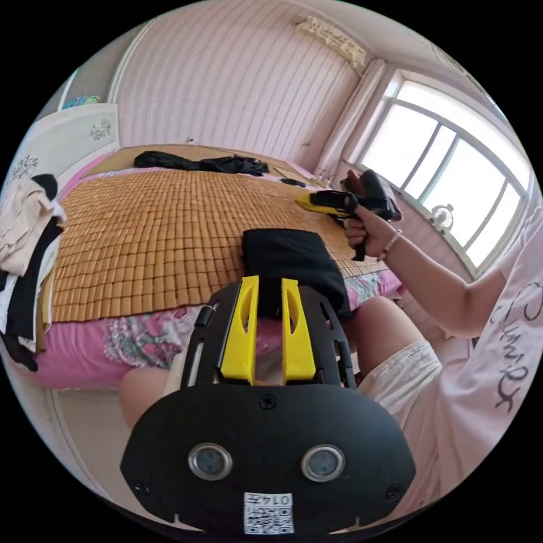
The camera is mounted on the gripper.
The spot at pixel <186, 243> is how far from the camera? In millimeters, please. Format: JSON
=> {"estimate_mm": 416}
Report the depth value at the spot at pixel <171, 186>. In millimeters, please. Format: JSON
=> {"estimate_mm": 608}
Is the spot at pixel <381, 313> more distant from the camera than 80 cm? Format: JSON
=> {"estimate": false}
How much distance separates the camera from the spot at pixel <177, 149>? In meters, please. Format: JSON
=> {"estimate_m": 1.126}
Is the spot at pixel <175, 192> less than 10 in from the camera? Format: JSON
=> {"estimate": false}
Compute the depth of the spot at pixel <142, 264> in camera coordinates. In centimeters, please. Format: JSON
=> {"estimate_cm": 31.9}
